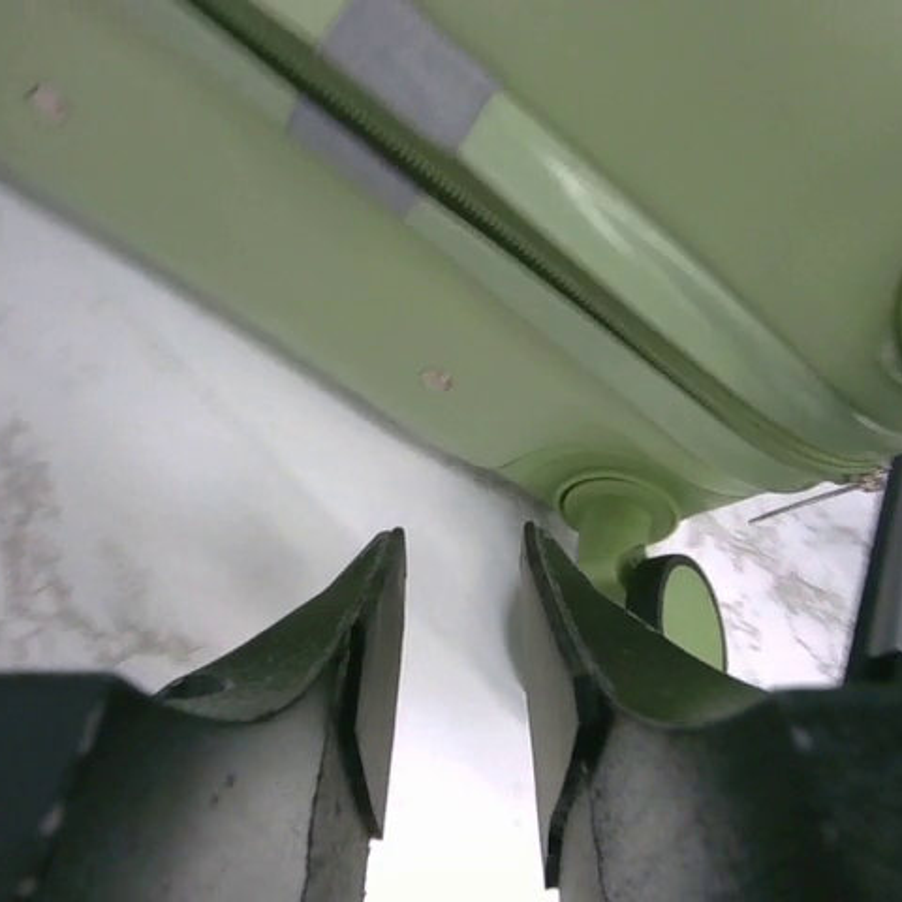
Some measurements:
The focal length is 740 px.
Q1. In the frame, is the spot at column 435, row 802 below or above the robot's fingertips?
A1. In the frame, the spot at column 435, row 802 is below the robot's fingertips.

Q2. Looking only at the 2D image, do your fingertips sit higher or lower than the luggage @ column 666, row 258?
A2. In the 2D image, the fingertips appear lower than the luggage @ column 666, row 258.

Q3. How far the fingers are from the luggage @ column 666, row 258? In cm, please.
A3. I estimate 7.8 cm.

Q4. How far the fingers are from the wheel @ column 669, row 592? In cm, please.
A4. I estimate 10.9 cm.

